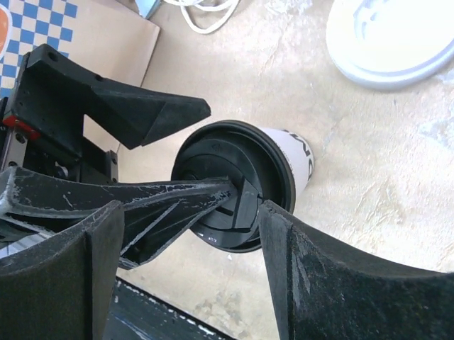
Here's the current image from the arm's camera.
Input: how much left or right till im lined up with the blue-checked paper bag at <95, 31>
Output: Around 10.4cm to the left.
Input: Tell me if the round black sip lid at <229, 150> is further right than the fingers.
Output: yes
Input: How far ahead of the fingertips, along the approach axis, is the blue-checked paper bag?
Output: 24.2cm forward.
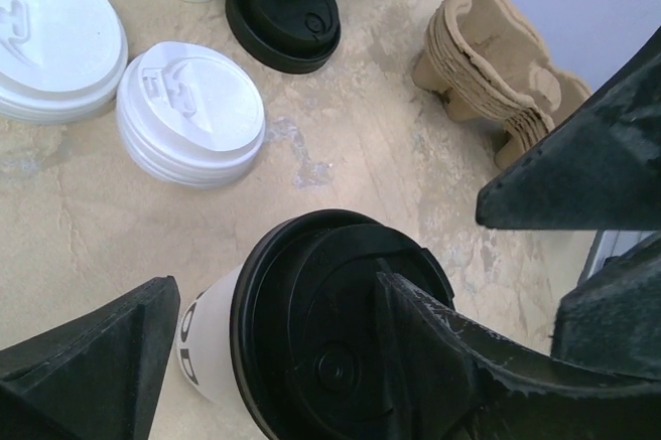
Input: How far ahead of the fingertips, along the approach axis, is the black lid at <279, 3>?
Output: 23.0cm forward.
